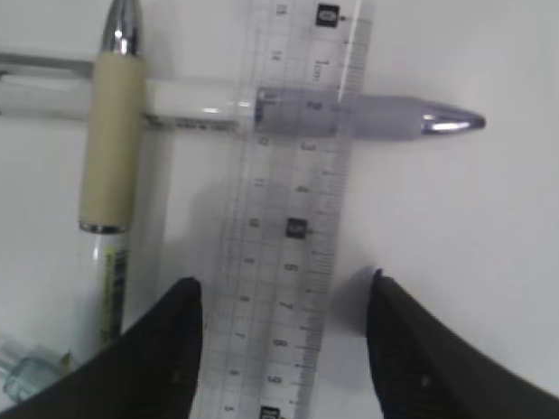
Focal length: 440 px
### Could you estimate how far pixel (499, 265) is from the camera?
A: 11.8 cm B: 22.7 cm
A

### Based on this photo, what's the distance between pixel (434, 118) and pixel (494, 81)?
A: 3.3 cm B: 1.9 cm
B

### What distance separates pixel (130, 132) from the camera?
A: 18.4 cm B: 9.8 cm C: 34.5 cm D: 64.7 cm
B

